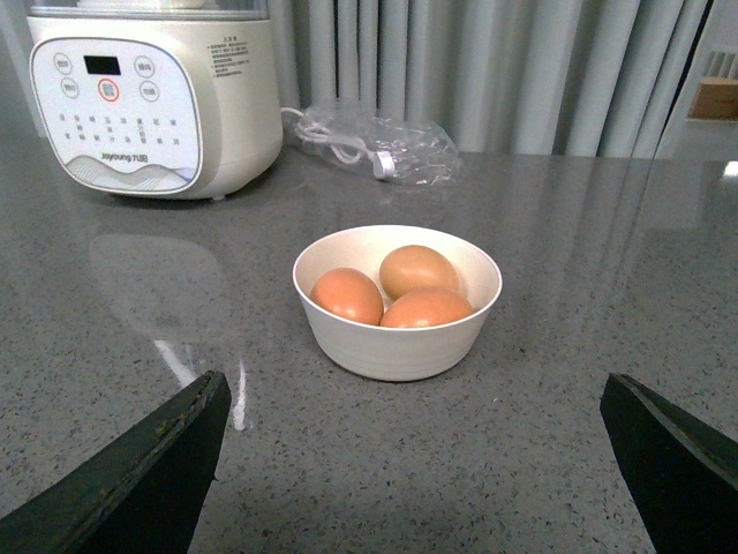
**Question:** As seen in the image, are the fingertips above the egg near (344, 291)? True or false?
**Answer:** False.

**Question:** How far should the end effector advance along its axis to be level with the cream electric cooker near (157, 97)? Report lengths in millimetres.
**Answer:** 339 millimetres.

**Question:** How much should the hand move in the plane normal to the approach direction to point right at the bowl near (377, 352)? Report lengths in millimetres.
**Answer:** Left: 4 millimetres / down: 76 millimetres.

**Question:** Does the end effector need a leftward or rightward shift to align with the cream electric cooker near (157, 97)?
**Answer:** Left.

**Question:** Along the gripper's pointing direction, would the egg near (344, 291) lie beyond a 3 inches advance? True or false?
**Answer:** True.

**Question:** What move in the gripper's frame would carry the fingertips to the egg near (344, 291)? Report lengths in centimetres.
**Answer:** Left: 2.3 centimetres / down: 6.3 centimetres / forward: 14.4 centimetres.

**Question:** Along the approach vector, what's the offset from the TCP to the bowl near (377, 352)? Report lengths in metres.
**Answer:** 0.107 metres.

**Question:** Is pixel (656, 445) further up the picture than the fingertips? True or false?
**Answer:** False.

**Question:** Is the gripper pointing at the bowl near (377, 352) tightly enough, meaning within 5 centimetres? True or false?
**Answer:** False.

